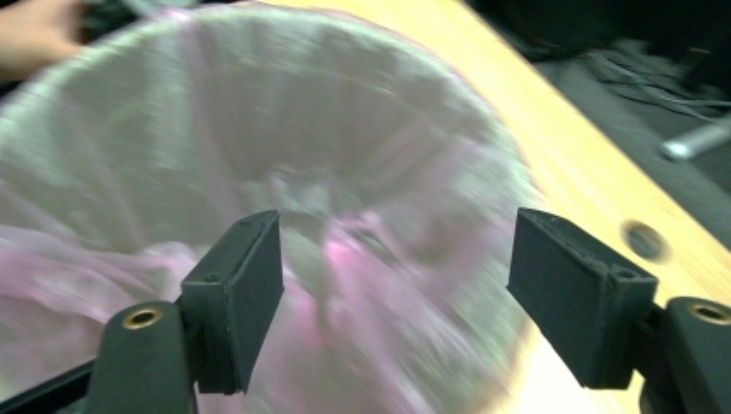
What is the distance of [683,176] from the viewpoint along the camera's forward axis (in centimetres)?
140.9

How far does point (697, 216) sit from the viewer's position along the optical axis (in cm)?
131.0

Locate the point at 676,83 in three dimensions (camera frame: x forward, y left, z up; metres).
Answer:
(1.714, -1.444, 0.575)

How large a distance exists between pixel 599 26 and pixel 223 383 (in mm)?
1993

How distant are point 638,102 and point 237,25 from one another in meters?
1.927

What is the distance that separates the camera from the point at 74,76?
0.176 m

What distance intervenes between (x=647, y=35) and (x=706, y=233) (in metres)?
1.914

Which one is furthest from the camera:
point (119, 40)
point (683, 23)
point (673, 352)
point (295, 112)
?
point (683, 23)

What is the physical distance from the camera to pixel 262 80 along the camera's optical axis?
22.9 centimetres

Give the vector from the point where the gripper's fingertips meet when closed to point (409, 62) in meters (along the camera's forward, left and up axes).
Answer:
(0.098, -0.017, 0.090)

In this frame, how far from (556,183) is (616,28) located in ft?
5.740

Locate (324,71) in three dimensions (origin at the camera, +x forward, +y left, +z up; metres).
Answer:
(0.226, 0.023, 0.083)

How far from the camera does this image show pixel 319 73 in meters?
0.227

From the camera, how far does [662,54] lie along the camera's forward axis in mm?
1801

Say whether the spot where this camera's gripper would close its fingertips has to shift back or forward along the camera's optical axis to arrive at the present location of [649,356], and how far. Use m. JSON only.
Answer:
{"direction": "back", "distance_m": 0.047}

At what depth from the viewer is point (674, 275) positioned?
0.386 metres

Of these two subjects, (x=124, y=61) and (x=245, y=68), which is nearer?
(x=124, y=61)

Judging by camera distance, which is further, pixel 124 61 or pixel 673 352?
pixel 124 61

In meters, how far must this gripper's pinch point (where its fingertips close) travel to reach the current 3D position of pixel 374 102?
0.142

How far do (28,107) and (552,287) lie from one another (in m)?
0.216

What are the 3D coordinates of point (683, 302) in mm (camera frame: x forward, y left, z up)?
(64, -55, -16)

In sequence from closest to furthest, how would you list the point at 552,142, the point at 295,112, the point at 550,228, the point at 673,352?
the point at 673,352, the point at 550,228, the point at 295,112, the point at 552,142

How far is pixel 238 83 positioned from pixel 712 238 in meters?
0.520

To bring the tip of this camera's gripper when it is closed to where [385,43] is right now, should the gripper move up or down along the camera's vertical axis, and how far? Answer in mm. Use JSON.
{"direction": "up", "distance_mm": 99}

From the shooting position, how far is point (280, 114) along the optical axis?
0.248m

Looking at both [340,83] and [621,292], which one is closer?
[621,292]

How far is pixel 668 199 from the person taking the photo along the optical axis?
1.451 ft
